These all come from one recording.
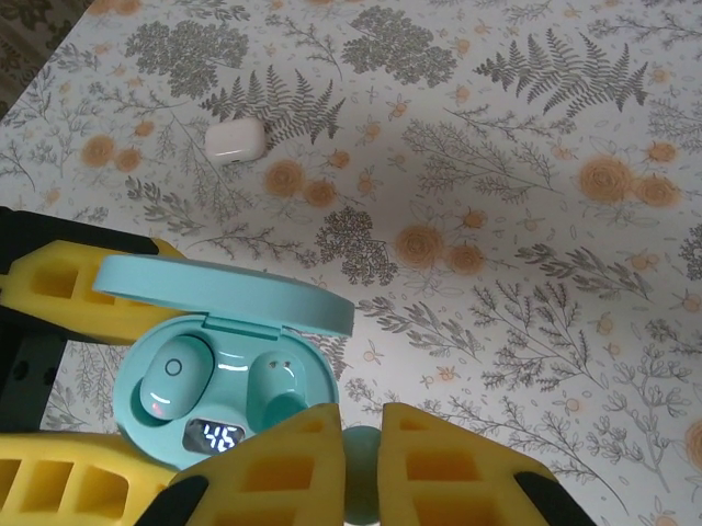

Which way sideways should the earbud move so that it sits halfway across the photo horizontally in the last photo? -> right
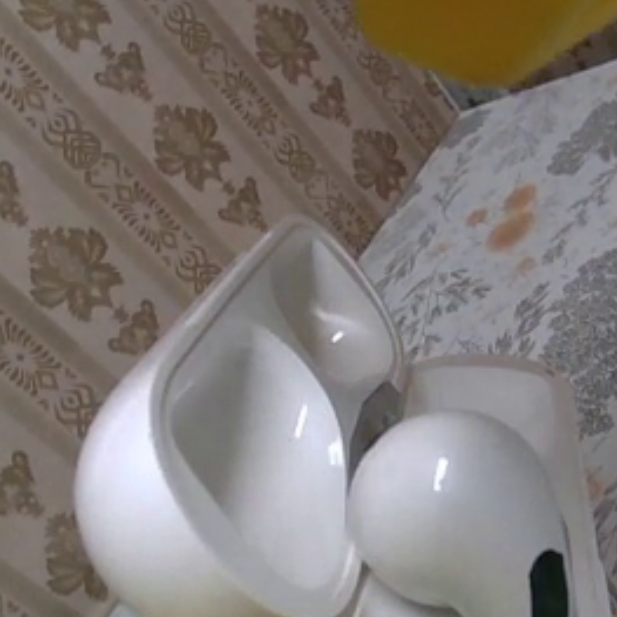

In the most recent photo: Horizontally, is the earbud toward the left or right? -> right
